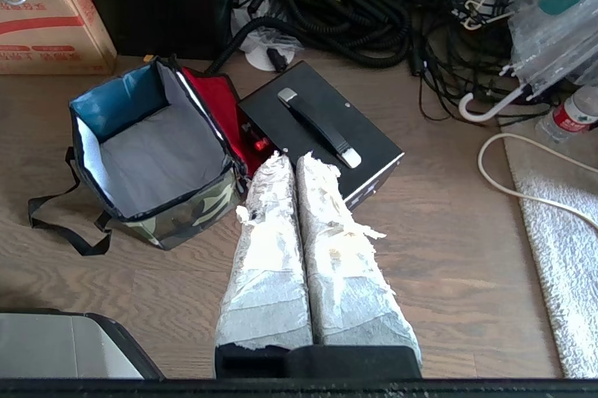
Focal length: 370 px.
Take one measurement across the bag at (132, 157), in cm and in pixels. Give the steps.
Physical span ~ 33.2 cm
Edge pixels: (98, 86), (175, 246)
Span in the image = sqrt((175 - 98)**2 + (246 - 86)**2) = 178 px
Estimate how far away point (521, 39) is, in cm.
67.3
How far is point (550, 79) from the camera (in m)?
0.664
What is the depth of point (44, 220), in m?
0.759
